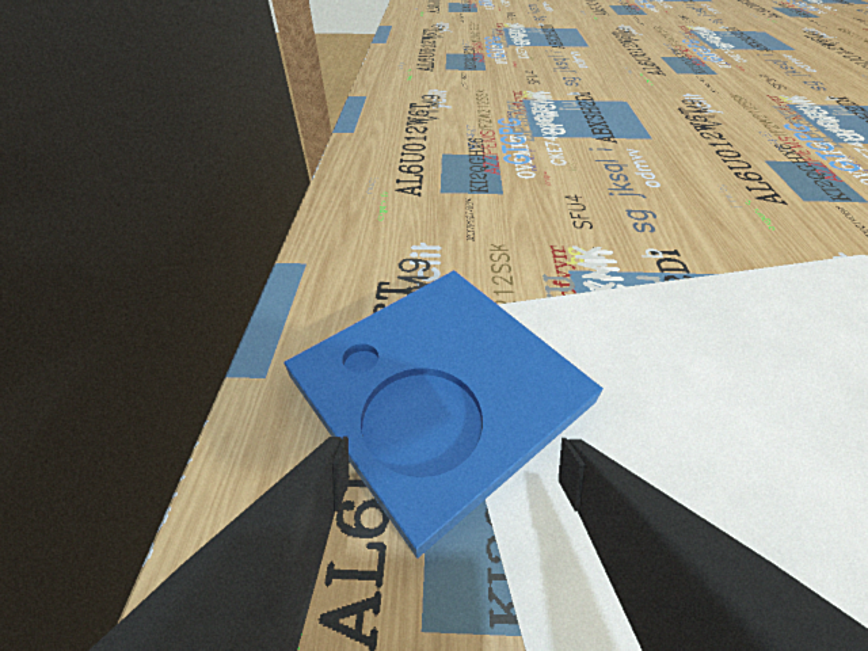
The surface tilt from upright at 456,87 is 90°.
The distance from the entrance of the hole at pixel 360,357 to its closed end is 0.2 inches.
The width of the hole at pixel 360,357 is 0.6 inches.
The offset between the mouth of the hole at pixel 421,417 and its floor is 0.2 inches.
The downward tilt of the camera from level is 48°.
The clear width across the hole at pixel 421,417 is 1.9 inches.
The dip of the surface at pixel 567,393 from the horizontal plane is 0°.
